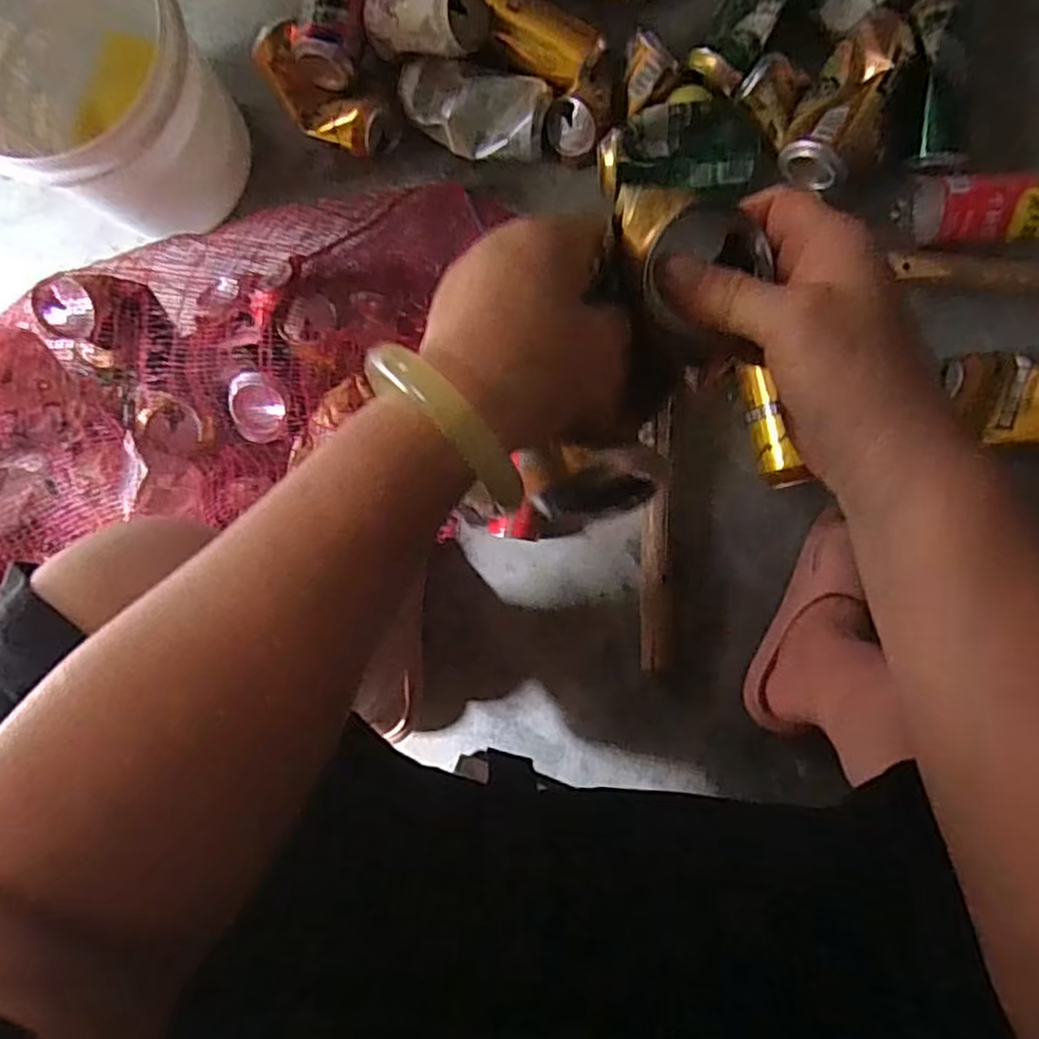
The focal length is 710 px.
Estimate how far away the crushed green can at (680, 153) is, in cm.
72.5
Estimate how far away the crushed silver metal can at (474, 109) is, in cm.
75.5
